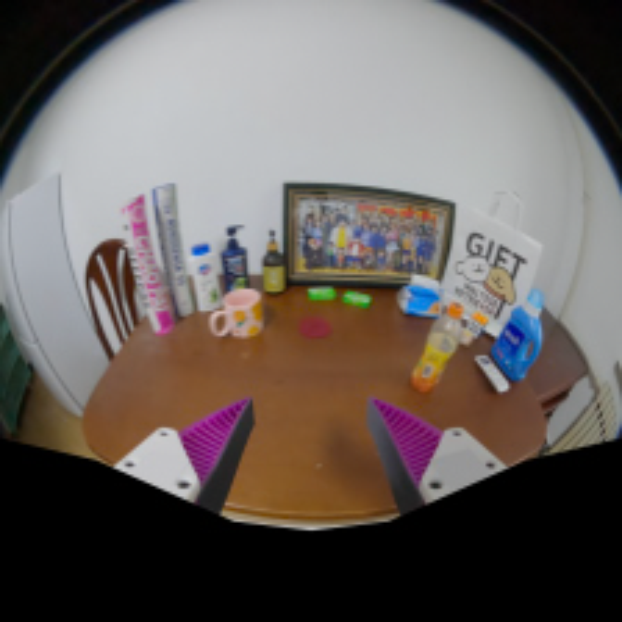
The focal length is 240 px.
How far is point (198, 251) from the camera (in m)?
0.598
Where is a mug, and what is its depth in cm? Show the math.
Pixel: (242, 315)
Opposite edges: (215, 313), (262, 313)
Size in pixels = 262 − 215 = 47 px
Physical size ≈ 11.8 cm
Distance = focal length × physical size / size in pixels = 240 × 11.8 / 47 = 60.3 cm
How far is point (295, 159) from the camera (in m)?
0.707
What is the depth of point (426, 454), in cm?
7.9
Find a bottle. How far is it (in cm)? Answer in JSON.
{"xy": [442, 337], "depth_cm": 38.7}
